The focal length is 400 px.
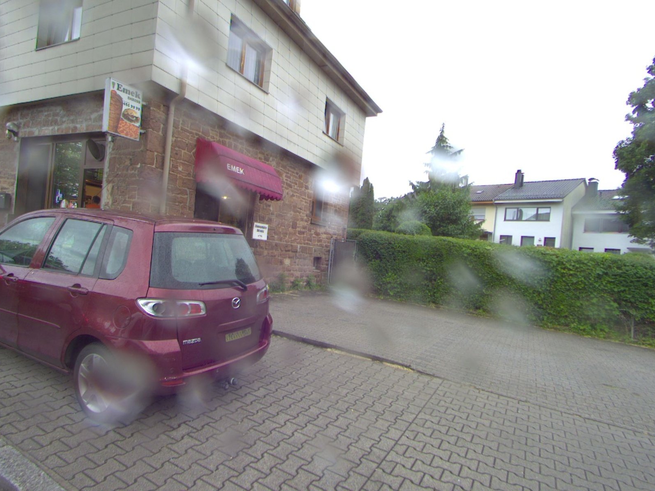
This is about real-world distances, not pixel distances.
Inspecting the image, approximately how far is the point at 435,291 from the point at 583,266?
3.83m

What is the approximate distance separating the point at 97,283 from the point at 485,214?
141ft

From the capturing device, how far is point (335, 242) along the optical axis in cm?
1414

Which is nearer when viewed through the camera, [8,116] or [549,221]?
[8,116]

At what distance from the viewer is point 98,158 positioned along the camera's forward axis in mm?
8375

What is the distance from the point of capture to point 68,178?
9.03 metres

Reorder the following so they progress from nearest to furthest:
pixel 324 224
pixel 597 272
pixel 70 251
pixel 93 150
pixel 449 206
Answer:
pixel 70 251 → pixel 93 150 → pixel 597 272 → pixel 324 224 → pixel 449 206

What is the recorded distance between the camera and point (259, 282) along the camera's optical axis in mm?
3744

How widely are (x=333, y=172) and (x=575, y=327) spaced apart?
8187 millimetres

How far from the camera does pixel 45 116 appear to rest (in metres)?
8.90

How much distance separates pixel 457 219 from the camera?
1909cm

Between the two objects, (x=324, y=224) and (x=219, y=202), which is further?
(x=324, y=224)

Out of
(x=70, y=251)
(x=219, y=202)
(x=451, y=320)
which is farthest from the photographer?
(x=451, y=320)

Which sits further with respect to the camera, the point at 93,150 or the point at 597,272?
the point at 597,272

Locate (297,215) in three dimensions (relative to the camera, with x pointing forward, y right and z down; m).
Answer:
(12.29, -0.92, -0.89)

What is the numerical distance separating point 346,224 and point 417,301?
4353mm

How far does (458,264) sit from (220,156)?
298 inches

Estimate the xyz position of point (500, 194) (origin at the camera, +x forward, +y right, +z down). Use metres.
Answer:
(42.77, 17.80, -5.07)

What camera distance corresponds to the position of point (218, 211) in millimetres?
9484

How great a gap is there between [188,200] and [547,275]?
954cm

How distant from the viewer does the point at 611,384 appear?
5701mm

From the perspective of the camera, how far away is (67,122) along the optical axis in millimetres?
8552

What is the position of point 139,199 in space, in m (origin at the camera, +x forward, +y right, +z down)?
(7.36, -3.48, -0.82)
